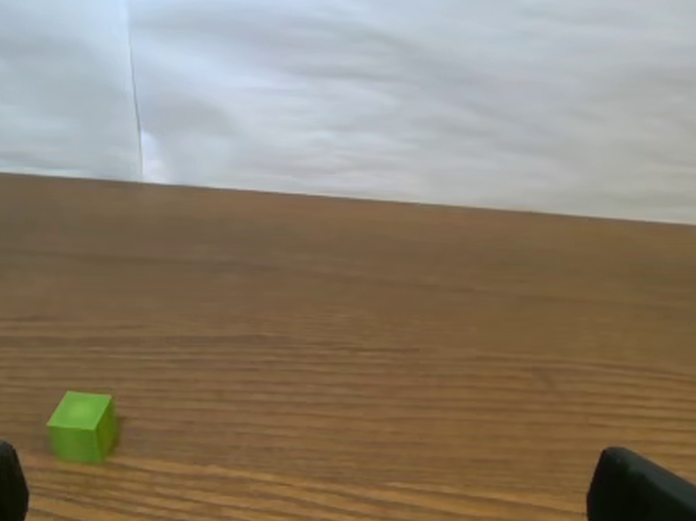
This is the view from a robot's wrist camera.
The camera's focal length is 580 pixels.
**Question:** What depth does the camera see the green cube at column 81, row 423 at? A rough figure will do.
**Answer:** I'd estimate 30 cm.

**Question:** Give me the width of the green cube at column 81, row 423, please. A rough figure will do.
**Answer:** My estimate is 3 cm.

